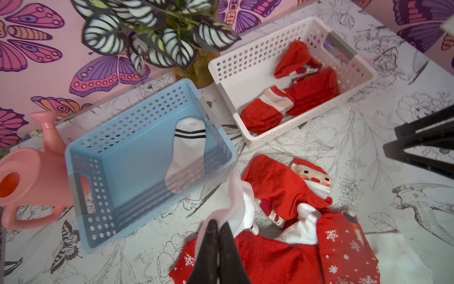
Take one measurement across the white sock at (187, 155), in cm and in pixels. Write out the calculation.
True size ≈ 7.4 cm
Endpoints: (173, 153), (203, 159)
Size in pixels = √((203 - 173)² + (159 - 153)²) = 31 px
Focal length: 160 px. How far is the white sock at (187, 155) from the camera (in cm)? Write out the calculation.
Distance from the camera = focal length × true size / size in pixels = 160 × 7.4 / 31 = 38.2 cm
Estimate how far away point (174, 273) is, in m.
0.291
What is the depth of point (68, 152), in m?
0.323
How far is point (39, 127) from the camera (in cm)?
47.5
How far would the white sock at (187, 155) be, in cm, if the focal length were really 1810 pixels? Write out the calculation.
Distance from the camera = focal length × true size / size in pixels = 1810 × 7.4 / 31 = 432.1 cm
